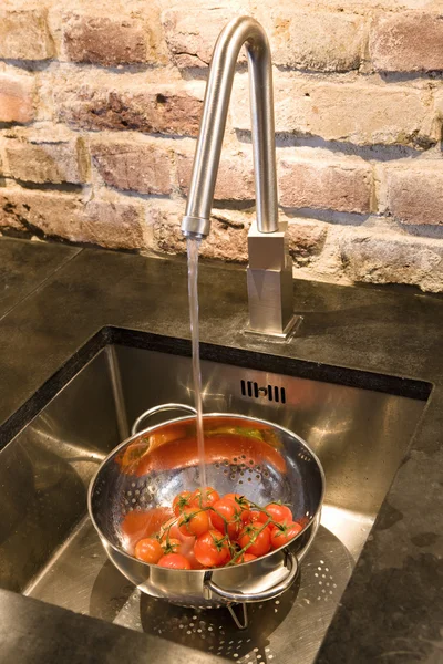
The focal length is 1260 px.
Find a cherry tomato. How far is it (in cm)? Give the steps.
Position in the image: (226, 517)
Edge pixels: (219, 500), (235, 538)
Apparent size = sqrt((235 - 219)**2 + (538 - 500)**2) = 41 px
True size ~ 4.0 cm
Depth = focal length * true size / apparent size = 1260 * 4.0 / 41 = 122.9 cm
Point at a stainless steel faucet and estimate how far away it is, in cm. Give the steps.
Position in the image: (264, 167)
Edge pixels: (228, 23), (266, 333)
Apparent size = sqrt((266 - 228)**2 + (333 - 23)**2) = 312 px
True size ~ 30.8 cm
Depth = focal length * true size / apparent size = 1260 * 30.8 / 312 = 124.4 cm
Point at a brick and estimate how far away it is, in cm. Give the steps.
Position in the image: (346, 112)
Edge pixels: (235, 99), (432, 123)
Apparent size = sqrt((432 - 235)**2 + (123 - 99)**2) = 198 px
True size ~ 21.4 cm
Depth = focal length * true size / apparent size = 1260 * 21.4 / 198 = 136.2 cm
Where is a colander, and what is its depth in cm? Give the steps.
Position in the image: (226, 470)
Edge pixels: (89, 504), (321, 497)
Apparent size = sqrt((321 - 89)**2 + (504 - 497)**2) = 232 px
True size ~ 24.2 cm
Depth = focal length * true size / apparent size = 1260 * 24.2 / 232 = 131.4 cm
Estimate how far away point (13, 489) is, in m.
1.301
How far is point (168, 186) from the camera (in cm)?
150.8
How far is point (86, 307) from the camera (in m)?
1.475
